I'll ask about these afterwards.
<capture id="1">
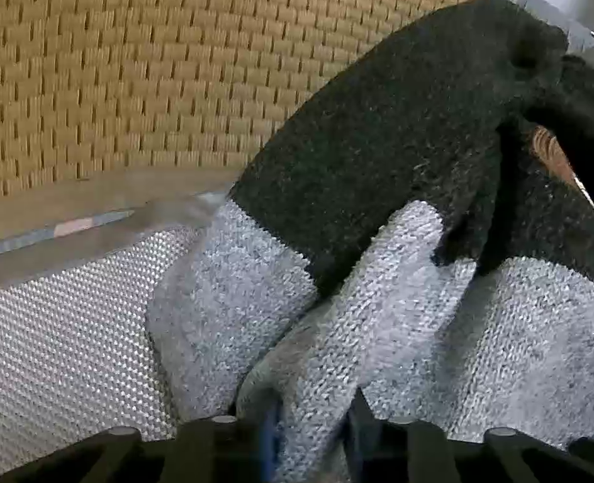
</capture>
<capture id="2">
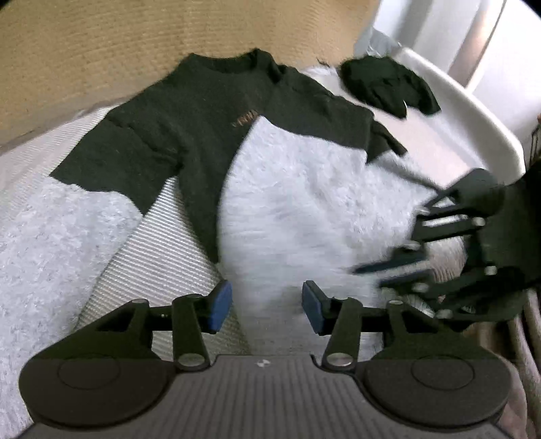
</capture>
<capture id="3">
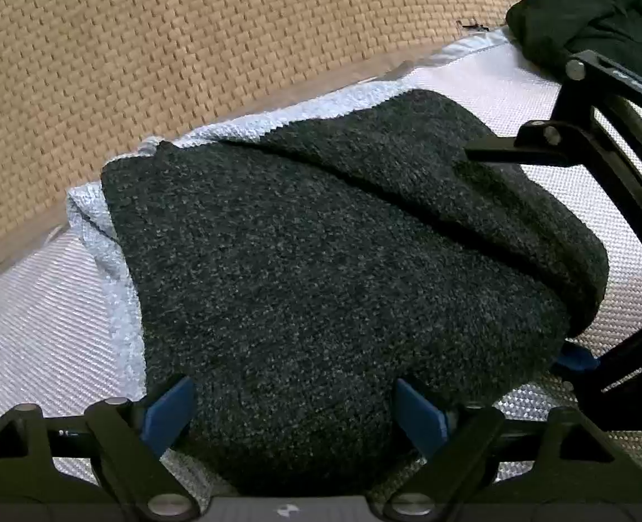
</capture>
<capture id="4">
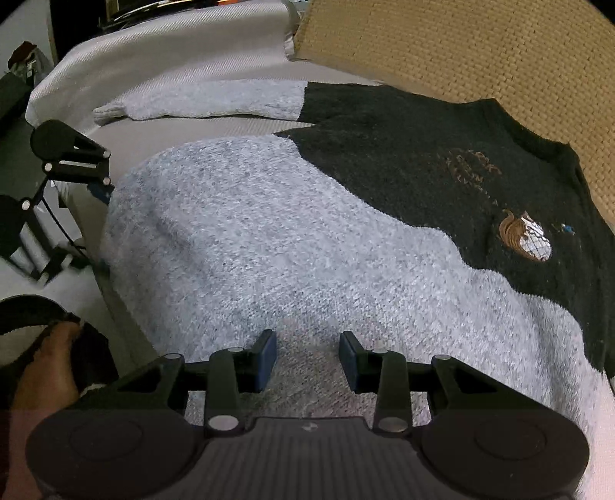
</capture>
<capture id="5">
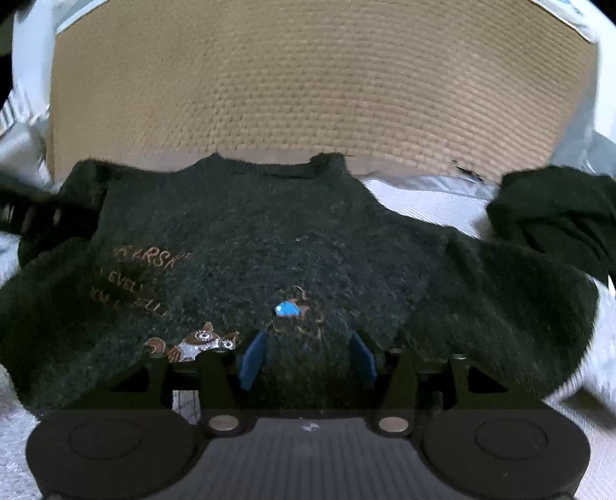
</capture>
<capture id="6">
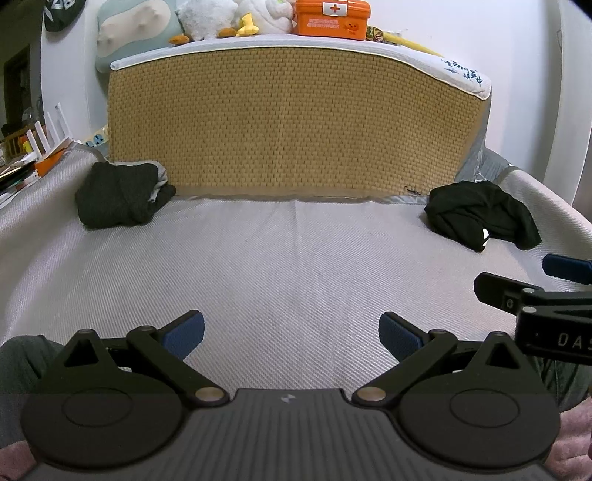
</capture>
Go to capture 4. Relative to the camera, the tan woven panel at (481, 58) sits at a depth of 33 centimeters.
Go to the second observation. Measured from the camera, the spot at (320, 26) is 42 centimeters away.
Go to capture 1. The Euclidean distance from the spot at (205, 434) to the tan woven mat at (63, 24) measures 24 centimeters.
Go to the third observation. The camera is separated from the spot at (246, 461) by 12 centimeters.
